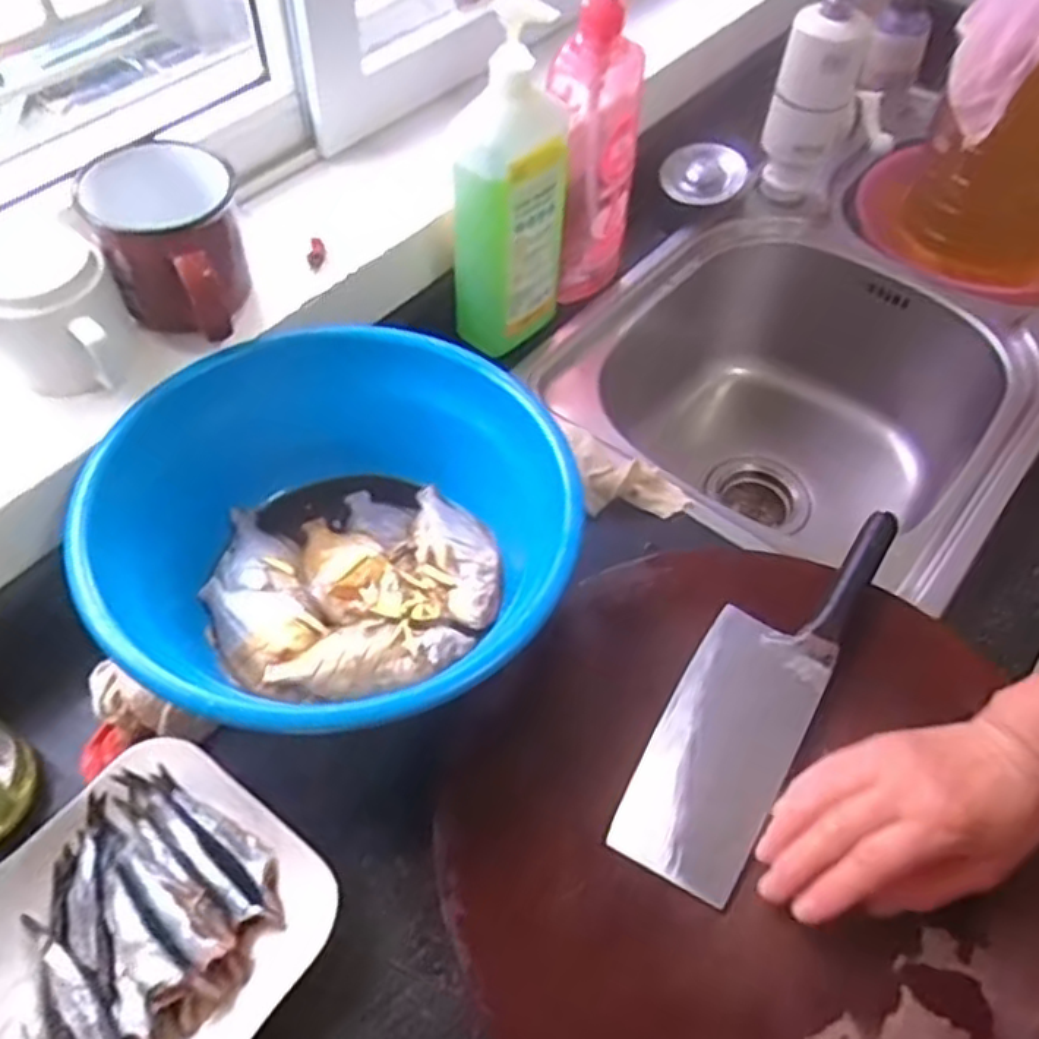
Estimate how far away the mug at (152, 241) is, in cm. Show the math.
Endpoints: (163, 140), (163, 334)
Physical size ~ 12.8 cm
Size in the image = 334 - 140 = 194 px
Focal length ~ 890 px
Distance = focal length * physical size / size in the image = 890 * 12.8 / 194 = 58.7 cm
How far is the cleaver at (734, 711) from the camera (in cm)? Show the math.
Endpoints: (874, 512), (693, 897)
Physical size ~ 26.0 cm
Size in the image = sqrt((874 - 693)**2 + (897 - 512)**2) = 425 px
Distance = focal length * physical size / size in the image = 890 * 26.0 / 425 = 54.4 cm
